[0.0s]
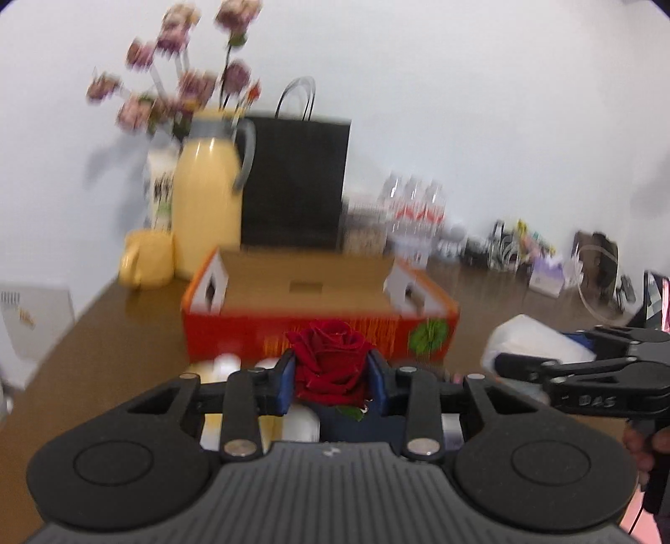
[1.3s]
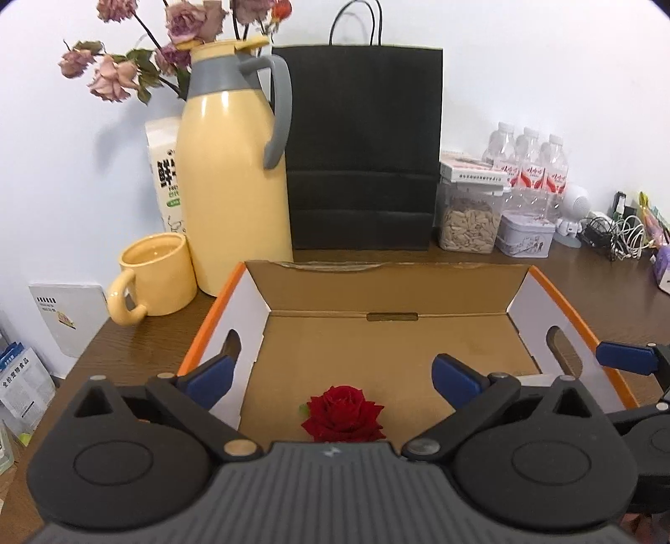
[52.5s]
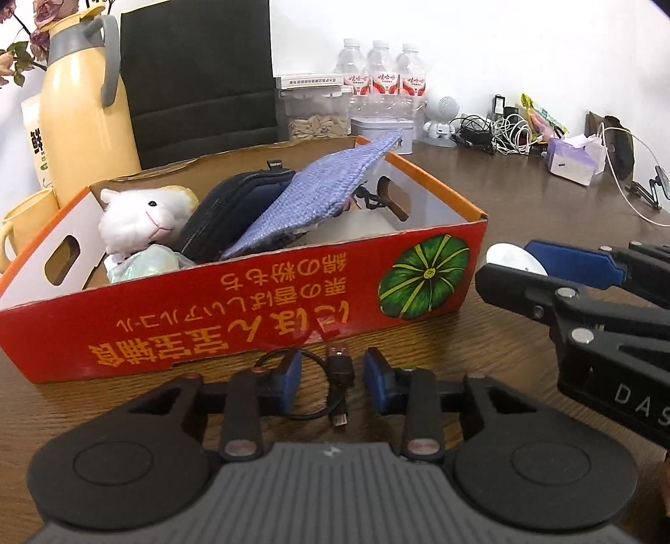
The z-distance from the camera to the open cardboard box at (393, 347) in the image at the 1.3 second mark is 309 millimeters.
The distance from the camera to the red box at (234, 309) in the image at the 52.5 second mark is 146 millimeters.
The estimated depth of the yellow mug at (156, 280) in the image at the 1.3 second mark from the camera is 329 millimeters.
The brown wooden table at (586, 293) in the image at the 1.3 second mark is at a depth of 383 millimeters.
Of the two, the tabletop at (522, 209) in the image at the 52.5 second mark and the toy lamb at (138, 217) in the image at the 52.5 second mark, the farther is the tabletop.
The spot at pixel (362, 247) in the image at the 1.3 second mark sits 506 millimeters from the camera.
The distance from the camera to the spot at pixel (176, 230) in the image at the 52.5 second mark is 199 millimeters.
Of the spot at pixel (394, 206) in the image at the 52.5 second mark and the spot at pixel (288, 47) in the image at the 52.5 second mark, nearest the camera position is the spot at pixel (394, 206) in the image at the 52.5 second mark.
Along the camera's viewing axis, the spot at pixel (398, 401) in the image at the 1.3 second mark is 254 millimeters out.
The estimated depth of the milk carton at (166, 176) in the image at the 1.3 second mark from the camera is 381 millimeters.
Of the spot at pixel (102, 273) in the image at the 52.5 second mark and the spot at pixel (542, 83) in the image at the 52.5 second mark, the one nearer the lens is the spot at pixel (102, 273) in the image at the 52.5 second mark.
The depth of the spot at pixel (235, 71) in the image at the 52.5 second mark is 390 millimeters.
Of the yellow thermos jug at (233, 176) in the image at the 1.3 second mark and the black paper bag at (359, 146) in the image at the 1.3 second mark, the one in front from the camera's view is the yellow thermos jug.
